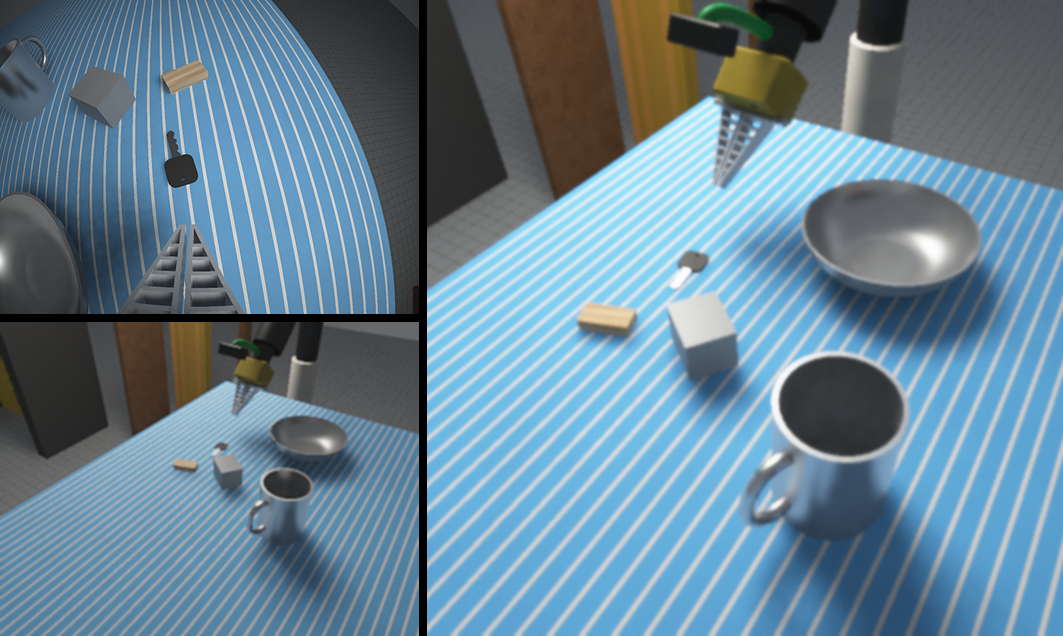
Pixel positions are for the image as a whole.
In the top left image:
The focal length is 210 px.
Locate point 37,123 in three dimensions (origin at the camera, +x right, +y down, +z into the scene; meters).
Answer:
(-0.239, -0.046, 0.222)

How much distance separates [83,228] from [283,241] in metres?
0.19

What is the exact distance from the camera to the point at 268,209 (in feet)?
0.57

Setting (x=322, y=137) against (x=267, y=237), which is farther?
(x=322, y=137)

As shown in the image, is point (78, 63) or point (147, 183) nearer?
point (147, 183)

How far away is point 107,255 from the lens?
161 millimetres

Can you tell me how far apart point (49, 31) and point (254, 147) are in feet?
1.70

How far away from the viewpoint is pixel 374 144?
3.790ft

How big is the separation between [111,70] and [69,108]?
0.249 ft

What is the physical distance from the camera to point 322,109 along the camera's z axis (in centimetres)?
21.3

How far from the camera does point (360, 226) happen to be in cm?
16.2

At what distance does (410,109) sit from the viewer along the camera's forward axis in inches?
50.14

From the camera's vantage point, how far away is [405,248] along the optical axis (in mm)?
865

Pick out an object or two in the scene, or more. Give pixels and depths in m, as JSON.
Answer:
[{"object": "key", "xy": [179, 166], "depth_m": 0.189}, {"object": "bowl", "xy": [38, 260], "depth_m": 0.152}, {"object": "block", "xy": [184, 76], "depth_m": 0.219}, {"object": "mug", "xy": [23, 80], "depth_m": 0.181}]

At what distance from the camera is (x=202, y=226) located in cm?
17.1

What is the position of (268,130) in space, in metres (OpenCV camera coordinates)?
(0.059, -0.027, 0.204)

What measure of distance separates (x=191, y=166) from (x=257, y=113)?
0.288 feet

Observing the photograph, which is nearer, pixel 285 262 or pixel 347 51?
pixel 285 262
